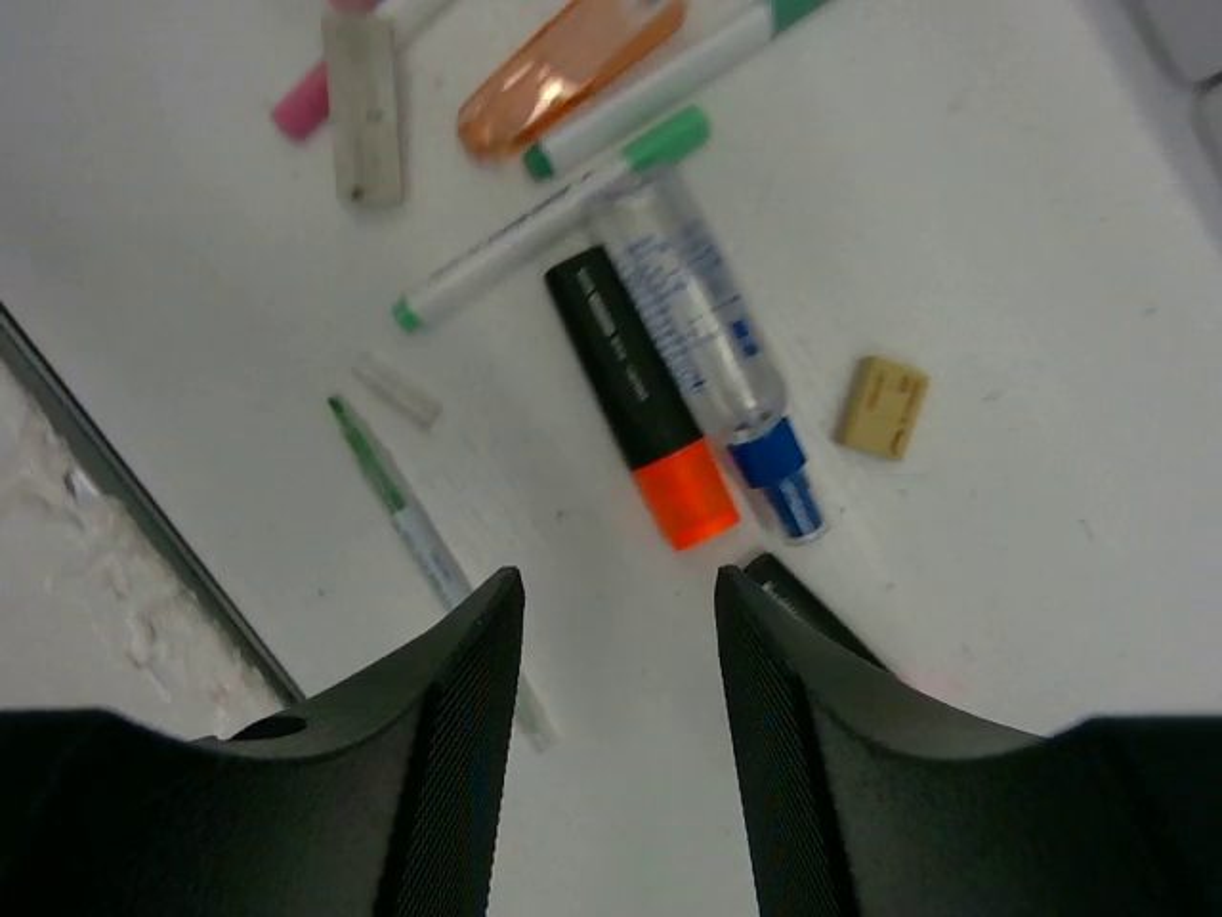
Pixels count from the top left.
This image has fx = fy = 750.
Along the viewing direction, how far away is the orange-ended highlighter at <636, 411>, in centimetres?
Around 25 centimetres.

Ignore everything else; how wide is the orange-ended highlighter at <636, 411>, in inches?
I'd estimate 1 inch.

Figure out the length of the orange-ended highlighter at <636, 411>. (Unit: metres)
It comes to about 0.10 metres.

